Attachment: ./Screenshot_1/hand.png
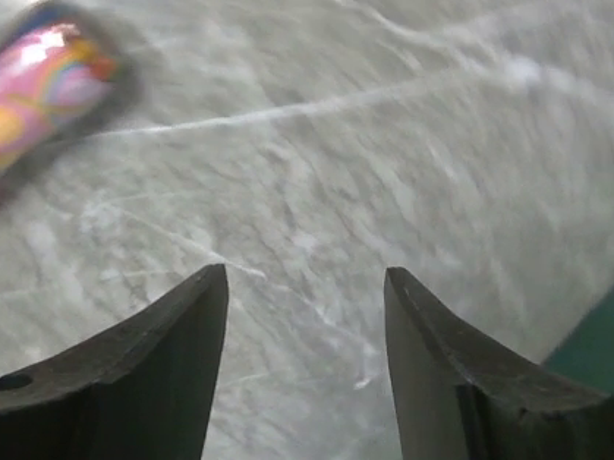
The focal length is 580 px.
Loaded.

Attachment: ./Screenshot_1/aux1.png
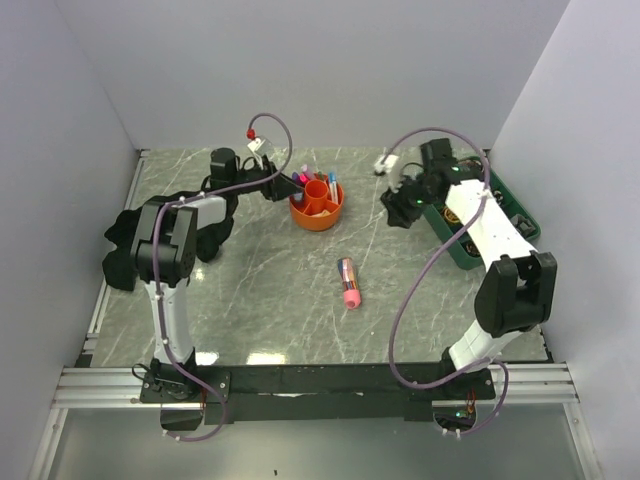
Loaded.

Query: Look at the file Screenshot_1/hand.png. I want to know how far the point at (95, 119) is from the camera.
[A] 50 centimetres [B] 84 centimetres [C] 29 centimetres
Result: [C]
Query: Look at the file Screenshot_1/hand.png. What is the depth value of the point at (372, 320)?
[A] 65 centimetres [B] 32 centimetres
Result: [B]
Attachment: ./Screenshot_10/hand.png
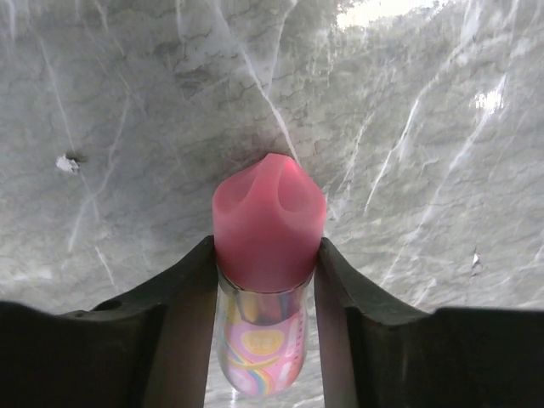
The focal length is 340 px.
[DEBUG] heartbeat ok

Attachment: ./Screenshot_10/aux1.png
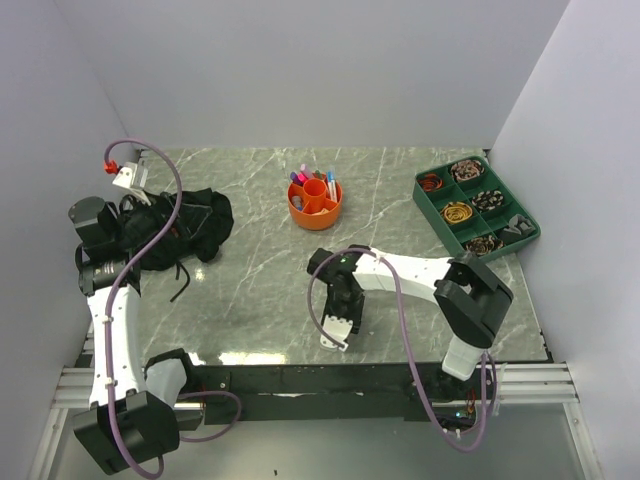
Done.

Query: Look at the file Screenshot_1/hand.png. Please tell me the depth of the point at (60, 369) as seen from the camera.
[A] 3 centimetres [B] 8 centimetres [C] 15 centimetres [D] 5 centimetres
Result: [B]
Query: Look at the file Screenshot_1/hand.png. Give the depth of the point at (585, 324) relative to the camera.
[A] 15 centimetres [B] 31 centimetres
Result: [B]
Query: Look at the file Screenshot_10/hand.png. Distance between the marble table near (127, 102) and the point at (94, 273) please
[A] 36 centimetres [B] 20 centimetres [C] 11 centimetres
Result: [C]
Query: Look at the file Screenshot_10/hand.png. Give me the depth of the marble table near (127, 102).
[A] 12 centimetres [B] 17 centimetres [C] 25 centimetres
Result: [A]
